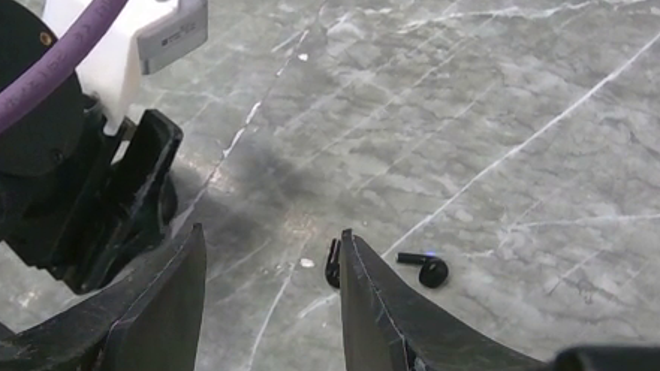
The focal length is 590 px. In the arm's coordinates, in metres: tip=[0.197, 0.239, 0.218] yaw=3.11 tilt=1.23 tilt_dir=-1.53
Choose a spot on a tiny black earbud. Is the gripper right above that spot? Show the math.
Tiny black earbud: at (434, 273)
Going straight down, the gripper lands at: (353, 328)
Error right in the image ≈ 0.048 m
Error up in the image ≈ 0.031 m
Image right, in the arm's axes = (cos(yaw), sin(yaw)) = (cos(3.11), sin(3.11)) = (-1.000, 0.032)
Image up, in the arm's axes = (-sin(yaw), cos(yaw)) = (-0.032, -1.000)
Move = error right × image right + error up × image up = 0.048 × (-1.000, 0.032) + 0.031 × (-0.032, -1.000) = (-0.049, -0.029) m
Target = tip + move = (0.197, 0.239) + (-0.049, -0.029) = (0.148, 0.210) m
Distance to move = √((-0.049)² + (-0.029)²) = 0.057 m
Lined up (within 0.02 m)? 0.057 ≥ 0.02, so no
